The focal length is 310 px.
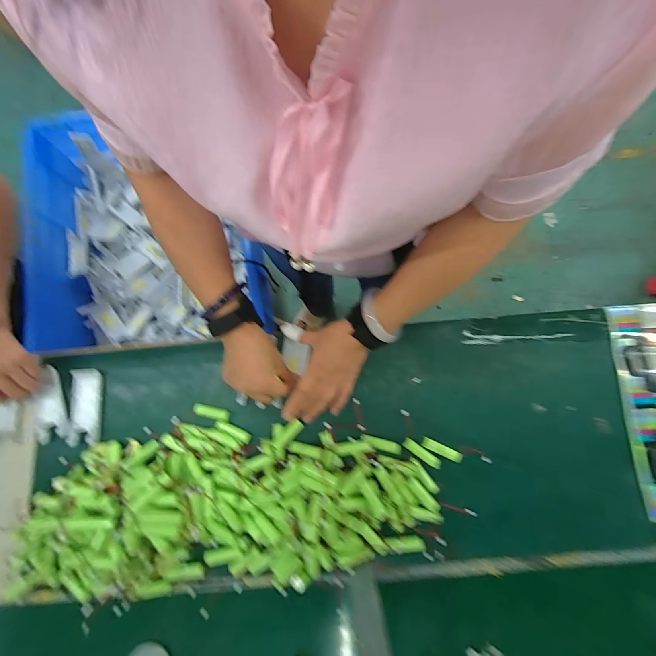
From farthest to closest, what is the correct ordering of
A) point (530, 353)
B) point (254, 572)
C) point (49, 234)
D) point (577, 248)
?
1. point (577, 248)
2. point (49, 234)
3. point (530, 353)
4. point (254, 572)

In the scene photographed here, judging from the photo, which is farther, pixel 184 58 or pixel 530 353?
pixel 530 353

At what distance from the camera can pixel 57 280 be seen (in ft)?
1.965

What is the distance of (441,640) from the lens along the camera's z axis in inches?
17.09

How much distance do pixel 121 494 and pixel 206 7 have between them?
50.4 centimetres

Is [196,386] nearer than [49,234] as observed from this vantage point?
Yes

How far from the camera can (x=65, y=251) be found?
62.7cm

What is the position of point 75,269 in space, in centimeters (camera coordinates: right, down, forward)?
(-53.1, -12.3, 64.3)

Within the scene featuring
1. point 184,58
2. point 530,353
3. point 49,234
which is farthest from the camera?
point 49,234

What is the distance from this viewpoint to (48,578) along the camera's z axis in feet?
1.366

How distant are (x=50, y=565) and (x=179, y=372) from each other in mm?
306

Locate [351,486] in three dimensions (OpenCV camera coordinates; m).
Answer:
(0.031, 0.207, 0.400)

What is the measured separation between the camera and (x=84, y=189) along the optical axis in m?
0.683

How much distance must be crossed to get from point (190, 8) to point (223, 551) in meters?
0.536

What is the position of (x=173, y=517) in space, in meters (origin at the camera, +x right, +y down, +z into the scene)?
(-0.194, 0.237, 0.383)

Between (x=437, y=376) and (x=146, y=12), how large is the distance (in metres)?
0.468

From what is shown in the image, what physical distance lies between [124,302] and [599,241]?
177.6 centimetres

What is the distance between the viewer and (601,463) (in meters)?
0.441

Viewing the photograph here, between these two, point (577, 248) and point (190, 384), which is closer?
point (190, 384)

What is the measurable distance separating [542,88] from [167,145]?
0.227 m

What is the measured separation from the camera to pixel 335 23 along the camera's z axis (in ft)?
0.511

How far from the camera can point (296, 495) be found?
39.9 centimetres

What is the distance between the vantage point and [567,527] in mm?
420
